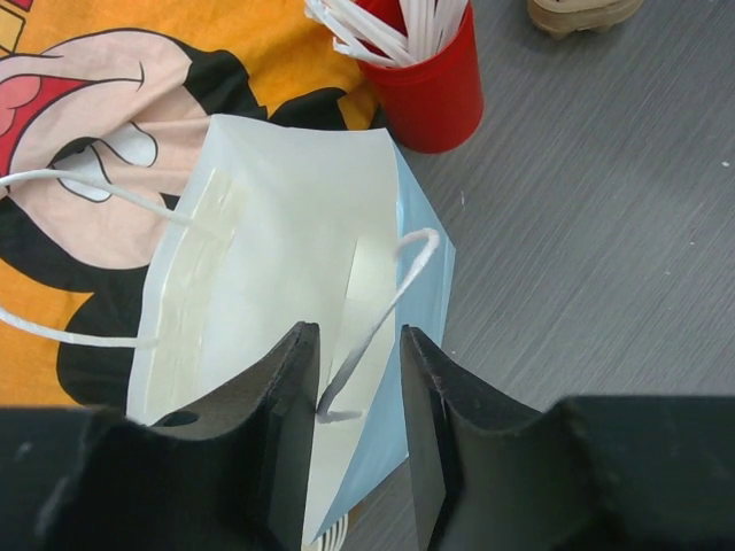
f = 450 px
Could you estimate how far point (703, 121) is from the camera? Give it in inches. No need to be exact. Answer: 17 in.
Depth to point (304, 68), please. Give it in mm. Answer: 422 mm.
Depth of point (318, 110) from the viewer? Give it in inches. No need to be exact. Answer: 17 in.
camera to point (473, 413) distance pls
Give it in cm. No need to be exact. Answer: 8 cm.
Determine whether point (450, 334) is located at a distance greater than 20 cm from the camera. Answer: Yes.
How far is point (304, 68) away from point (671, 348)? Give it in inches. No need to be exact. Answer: 17 in.
